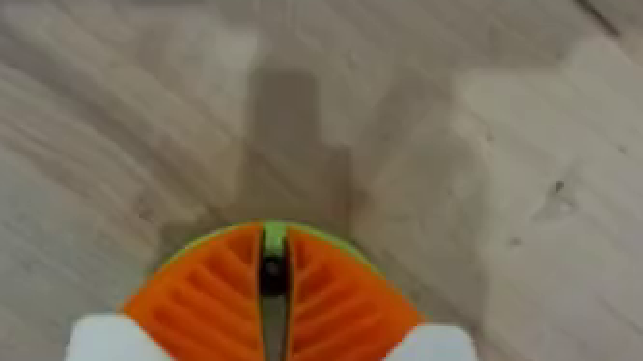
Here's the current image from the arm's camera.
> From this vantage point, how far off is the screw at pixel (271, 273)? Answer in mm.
189mm.
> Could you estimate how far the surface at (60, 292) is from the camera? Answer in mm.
218mm.
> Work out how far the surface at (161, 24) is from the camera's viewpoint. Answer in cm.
20.3cm.
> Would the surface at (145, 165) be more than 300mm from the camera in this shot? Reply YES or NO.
NO.
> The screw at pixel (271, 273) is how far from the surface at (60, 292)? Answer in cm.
7.7cm.
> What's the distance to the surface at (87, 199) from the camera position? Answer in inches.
8.3in.
